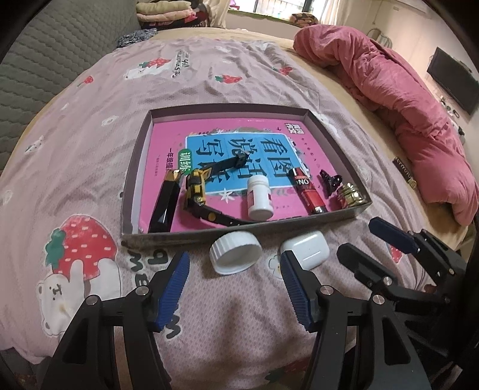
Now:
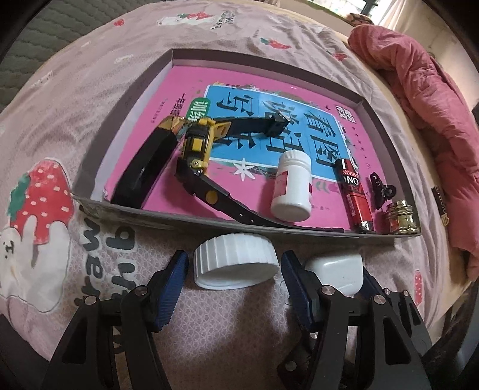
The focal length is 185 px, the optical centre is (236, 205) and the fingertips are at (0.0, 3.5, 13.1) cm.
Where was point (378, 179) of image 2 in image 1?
[326, 174]
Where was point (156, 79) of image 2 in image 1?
[146, 140]
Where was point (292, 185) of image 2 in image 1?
[257, 198]
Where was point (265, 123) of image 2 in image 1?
[233, 160]
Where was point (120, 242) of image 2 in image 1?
[158, 260]
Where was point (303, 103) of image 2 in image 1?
[258, 133]
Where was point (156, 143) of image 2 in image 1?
[169, 191]
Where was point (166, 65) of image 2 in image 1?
[149, 126]
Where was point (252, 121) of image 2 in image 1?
[224, 162]
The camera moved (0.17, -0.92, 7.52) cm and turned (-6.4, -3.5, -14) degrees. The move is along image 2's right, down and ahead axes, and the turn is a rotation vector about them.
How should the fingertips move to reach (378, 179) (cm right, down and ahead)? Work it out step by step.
Same point in image 1: (326, 174)
Lens distortion: too large to triangulate
Depth by eye ≈ 15.3 cm
Right of the camera ≈ 15.1 cm
Down from the camera ≈ -2.8 cm
From the fingertips = (right, down, depth) − fingertips = (15.1, -2.8, 15.3) − (0.0, 3.5, 13.1) = (15.1, -6.3, 2.2) cm
Would closing now pinch that exact spot? no
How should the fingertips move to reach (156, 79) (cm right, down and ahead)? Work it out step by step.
Same point in image 1: (146, 140)
Lens distortion: too large to triangulate
Depth by eye ≈ 16.2 cm
Right of the camera ≈ -9.2 cm
Down from the camera ≈ -14.5 cm
From the fingertips = (right, down, depth) − fingertips = (-9.2, -14.5, 16.2) − (0.0, 3.5, 13.1) = (-9.2, -18.0, 3.1) cm
Would closing now pinch that exact spot? no
